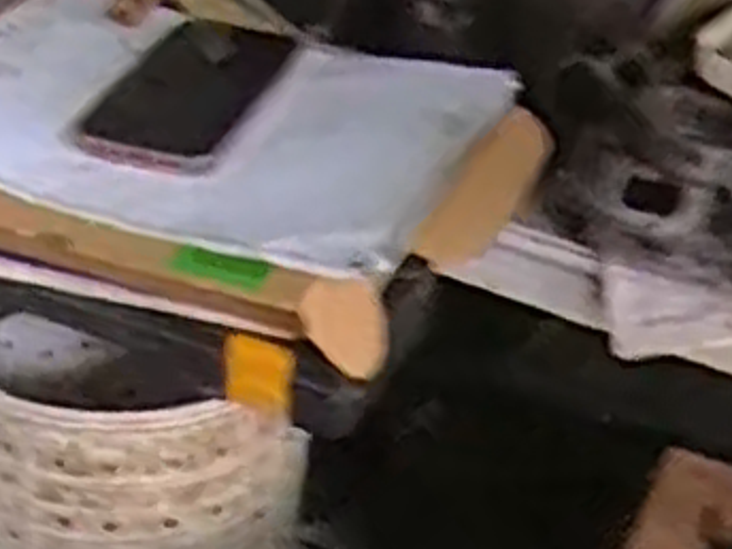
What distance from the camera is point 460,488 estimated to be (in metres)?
1.065

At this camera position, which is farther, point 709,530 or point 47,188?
point 709,530

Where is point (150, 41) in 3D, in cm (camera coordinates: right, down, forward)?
(-13.1, -14.0, 81.1)

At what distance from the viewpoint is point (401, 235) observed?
25.54 inches

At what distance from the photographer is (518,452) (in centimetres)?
105.5

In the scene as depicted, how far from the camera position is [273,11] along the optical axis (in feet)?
3.100

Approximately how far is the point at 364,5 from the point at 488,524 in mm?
434

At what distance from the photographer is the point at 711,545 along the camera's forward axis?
73.6 cm

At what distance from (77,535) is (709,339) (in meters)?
0.390

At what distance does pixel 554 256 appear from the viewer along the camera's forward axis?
83.7cm

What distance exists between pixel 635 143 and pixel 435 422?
308mm

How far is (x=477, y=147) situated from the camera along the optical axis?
2.379ft

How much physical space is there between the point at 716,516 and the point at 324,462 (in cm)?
38.6

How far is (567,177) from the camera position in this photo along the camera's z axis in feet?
2.705

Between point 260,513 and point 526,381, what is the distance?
30.2cm

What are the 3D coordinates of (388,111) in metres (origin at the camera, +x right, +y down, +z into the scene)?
(0.011, -0.089, 0.744)

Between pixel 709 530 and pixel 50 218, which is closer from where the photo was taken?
pixel 50 218

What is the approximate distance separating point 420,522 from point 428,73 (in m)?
0.436

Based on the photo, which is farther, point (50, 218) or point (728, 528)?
point (728, 528)

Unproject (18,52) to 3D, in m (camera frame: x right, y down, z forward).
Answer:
(-0.201, -0.128, 0.766)

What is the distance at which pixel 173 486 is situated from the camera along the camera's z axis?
757mm
